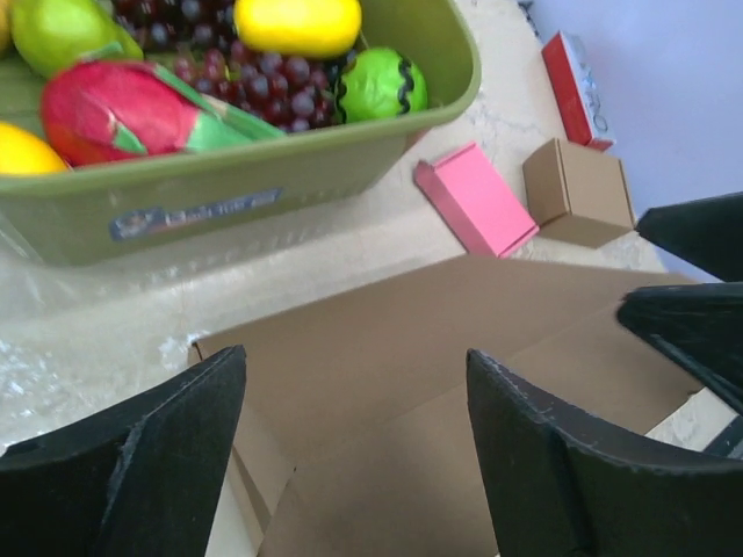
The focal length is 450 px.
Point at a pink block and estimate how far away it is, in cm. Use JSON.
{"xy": [470, 196], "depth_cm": 50.0}
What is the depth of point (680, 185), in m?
0.643
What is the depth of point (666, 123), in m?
0.637
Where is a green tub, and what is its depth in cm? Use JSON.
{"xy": [88, 215], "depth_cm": 25.3}
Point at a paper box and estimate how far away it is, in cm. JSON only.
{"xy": [569, 70], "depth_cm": 64.2}
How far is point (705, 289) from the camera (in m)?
0.129
